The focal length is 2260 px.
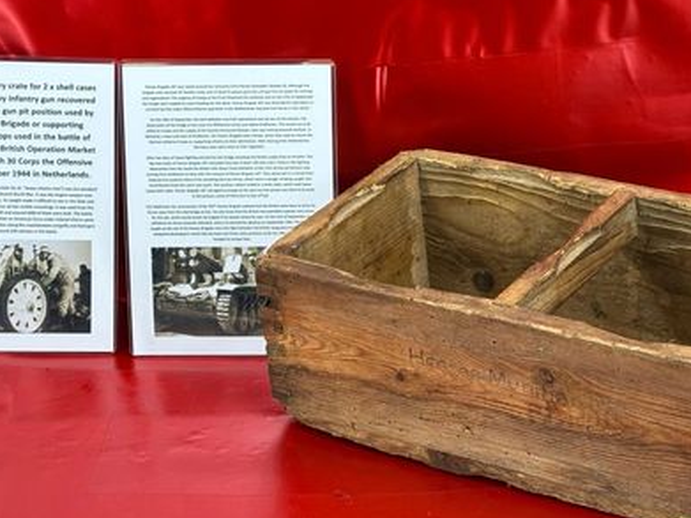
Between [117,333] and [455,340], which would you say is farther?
[117,333]

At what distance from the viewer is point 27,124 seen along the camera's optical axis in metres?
2.74

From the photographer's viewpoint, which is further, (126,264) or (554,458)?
(126,264)

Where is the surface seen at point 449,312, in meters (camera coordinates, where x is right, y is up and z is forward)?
(0.11, -0.06, 2.36)

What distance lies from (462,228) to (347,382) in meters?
0.31

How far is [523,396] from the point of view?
92.7 inches

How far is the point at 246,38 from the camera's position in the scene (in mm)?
2723

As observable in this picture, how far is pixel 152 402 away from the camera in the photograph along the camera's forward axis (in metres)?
2.67

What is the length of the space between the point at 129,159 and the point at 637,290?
629 millimetres

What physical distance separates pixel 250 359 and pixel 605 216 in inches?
20.1

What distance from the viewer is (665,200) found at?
8.32 ft

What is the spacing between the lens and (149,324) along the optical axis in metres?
2.77

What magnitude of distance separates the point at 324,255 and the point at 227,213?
0.20 metres

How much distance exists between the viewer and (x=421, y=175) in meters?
2.71

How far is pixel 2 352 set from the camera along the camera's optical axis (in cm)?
280

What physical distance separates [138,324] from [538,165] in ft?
1.73

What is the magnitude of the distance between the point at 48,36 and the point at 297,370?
0.54 metres

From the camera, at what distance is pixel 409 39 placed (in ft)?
8.87

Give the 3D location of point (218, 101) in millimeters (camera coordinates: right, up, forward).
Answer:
(-152, 188, 2702)

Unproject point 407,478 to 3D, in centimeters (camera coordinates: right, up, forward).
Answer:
(7, -24, 247)
